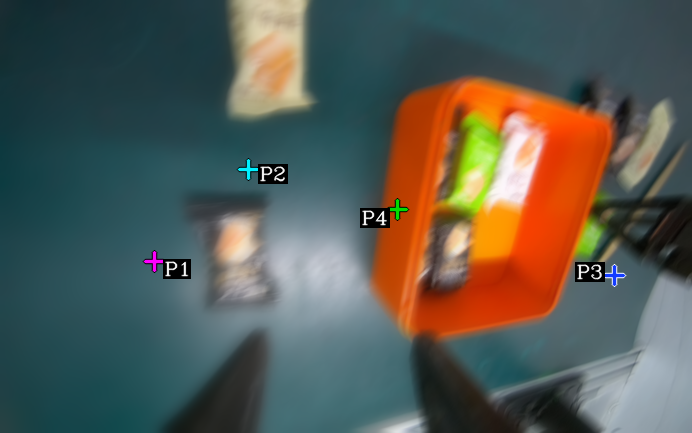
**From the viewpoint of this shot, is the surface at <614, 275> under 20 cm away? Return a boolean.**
False

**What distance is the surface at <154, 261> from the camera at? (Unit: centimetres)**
Approximately 16.8 cm

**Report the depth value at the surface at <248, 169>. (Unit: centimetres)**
Approximately 17.3 cm

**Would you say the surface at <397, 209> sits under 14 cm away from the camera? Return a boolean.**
False

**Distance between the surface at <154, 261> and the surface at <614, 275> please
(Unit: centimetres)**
Approximately 60.8 cm

